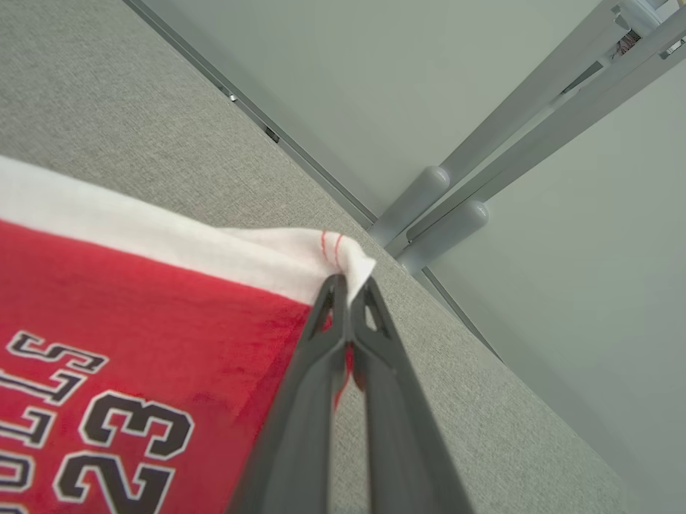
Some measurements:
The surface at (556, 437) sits 24.6 centimetres from the camera.
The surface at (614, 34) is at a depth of 30.8 centimetres.
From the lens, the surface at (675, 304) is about 42.4 centimetres away.
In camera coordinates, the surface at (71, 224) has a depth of 15.6 centimetres.
